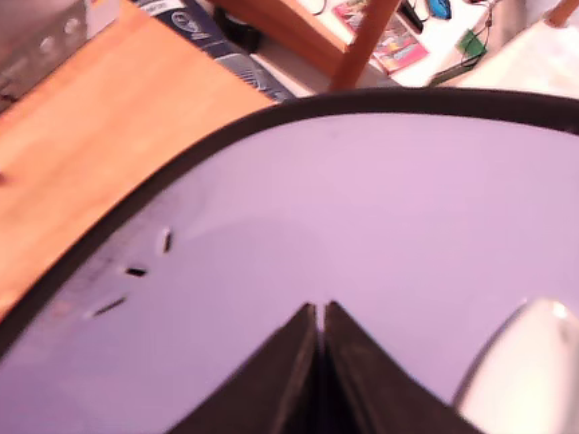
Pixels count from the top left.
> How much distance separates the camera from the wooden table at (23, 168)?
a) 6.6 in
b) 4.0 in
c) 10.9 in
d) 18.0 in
d) 18.0 in
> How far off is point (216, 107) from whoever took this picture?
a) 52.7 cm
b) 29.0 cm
a) 52.7 cm
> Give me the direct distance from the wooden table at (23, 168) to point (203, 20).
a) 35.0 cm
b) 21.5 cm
a) 35.0 cm
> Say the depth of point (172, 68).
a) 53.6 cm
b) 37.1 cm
a) 53.6 cm
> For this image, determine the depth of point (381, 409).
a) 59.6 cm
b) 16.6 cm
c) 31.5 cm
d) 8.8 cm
d) 8.8 cm
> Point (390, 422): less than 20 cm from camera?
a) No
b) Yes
b) Yes
